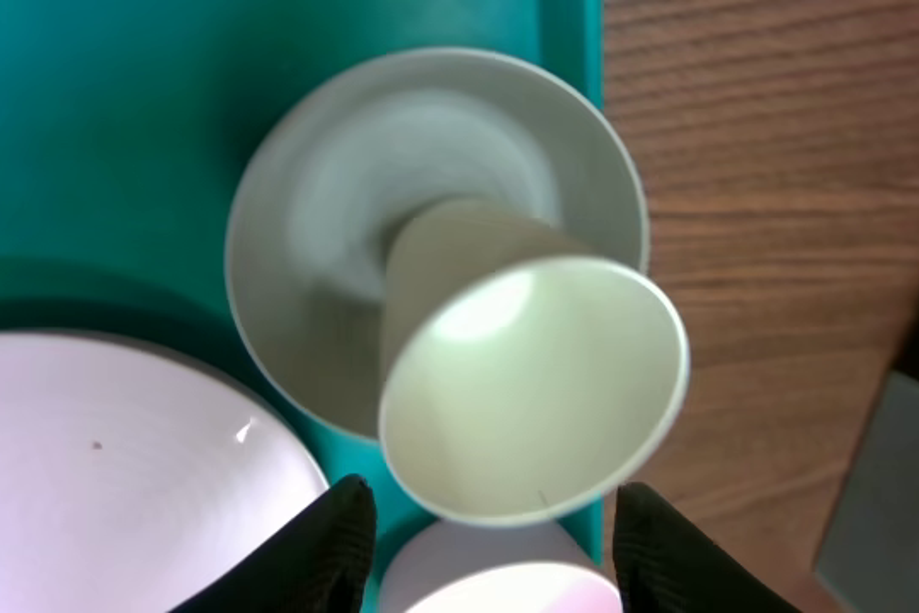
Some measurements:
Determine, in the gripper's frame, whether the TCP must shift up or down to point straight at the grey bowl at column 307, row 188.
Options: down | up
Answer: up
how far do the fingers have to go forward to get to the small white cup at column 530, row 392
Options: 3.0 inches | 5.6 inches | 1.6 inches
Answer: 3.0 inches
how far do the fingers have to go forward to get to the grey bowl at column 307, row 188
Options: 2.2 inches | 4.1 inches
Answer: 4.1 inches
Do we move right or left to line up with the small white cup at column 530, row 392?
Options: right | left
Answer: right
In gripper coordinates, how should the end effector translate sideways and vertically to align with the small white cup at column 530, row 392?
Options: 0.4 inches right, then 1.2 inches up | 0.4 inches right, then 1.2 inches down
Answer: 0.4 inches right, then 1.2 inches down
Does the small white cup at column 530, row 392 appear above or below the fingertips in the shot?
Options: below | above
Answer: above
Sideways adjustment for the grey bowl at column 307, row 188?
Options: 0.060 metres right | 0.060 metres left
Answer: 0.060 metres left
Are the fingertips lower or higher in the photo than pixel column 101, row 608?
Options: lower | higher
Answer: higher
